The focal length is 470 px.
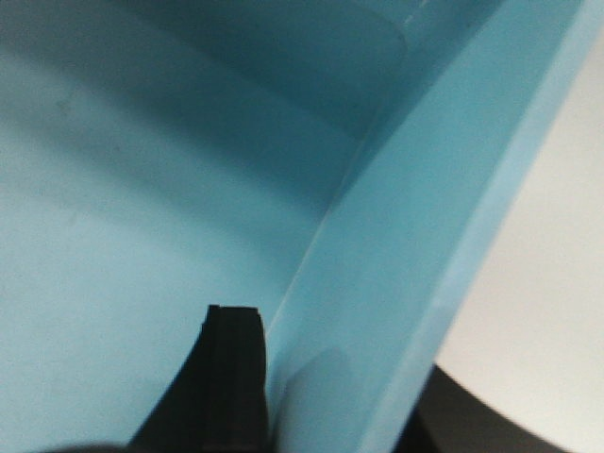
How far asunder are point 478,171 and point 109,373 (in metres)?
0.15

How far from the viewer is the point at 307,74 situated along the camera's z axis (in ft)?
0.58

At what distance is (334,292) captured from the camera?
0.12 m

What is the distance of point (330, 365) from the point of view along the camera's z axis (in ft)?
0.30

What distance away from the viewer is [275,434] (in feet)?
0.34

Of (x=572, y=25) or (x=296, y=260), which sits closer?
(x=572, y=25)

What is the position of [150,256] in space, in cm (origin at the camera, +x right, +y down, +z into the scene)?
(-5.6, 1.7, 17.5)

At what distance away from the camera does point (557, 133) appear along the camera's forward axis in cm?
21.0

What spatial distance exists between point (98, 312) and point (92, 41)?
0.10 m

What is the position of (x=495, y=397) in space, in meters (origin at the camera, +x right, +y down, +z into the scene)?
(0.084, 0.081, 0.203)

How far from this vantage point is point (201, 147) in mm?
181

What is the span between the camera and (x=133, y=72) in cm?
17.6

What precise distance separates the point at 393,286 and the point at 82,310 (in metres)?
0.13

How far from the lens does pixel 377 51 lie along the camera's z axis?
0.529ft

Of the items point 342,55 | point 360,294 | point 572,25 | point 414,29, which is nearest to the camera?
point 572,25

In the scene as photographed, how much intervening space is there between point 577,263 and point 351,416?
0.591 ft

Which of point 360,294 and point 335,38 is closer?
point 360,294
